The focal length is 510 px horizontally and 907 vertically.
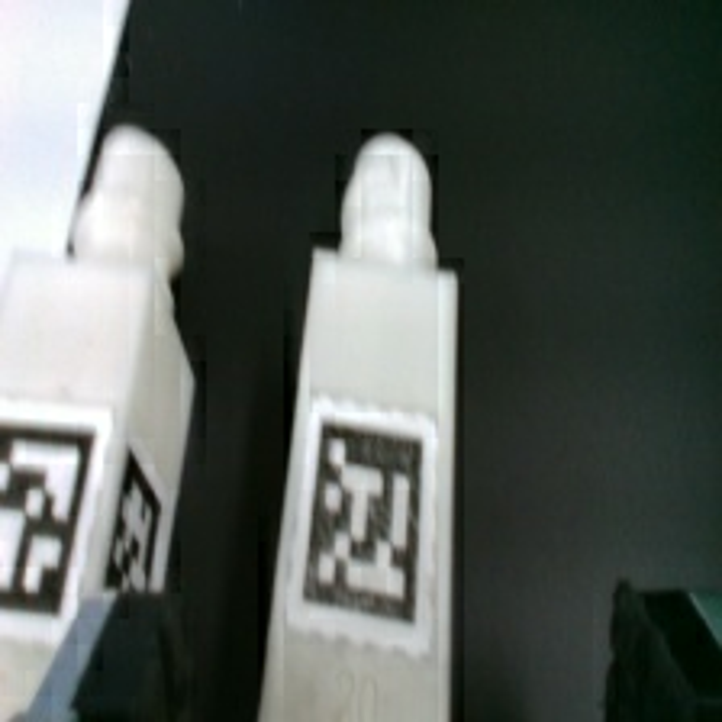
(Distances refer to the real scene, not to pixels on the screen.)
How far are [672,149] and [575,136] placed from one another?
0.03 m

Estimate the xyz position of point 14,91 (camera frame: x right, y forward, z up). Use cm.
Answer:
(-11.0, 15.8, 4.6)

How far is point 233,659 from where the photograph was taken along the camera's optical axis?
0.367ft

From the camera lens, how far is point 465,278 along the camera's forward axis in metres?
0.14

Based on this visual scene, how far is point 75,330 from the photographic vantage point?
0.329 ft

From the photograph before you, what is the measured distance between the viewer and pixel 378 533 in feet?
0.29

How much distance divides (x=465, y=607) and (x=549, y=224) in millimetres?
68

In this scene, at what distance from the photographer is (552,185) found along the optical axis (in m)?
0.15

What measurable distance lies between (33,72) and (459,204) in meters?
0.14

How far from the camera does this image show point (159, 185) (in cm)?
12.3

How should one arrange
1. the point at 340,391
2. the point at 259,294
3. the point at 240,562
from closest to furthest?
the point at 340,391 < the point at 240,562 < the point at 259,294

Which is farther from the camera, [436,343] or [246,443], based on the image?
[246,443]

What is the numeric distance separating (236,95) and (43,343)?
0.08m

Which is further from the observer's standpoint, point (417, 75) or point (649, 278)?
point (417, 75)

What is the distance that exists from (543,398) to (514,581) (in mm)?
29

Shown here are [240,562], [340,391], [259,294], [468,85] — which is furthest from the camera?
[468,85]

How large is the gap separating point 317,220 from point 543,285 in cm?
6.4

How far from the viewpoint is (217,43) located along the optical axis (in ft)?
0.54

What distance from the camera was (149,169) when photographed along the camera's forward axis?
0.400 feet

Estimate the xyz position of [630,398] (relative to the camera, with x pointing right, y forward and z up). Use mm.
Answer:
(68, 131, -6)

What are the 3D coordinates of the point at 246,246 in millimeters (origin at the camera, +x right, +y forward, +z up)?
(-34, 143, 17)

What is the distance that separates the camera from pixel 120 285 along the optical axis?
10.4 centimetres
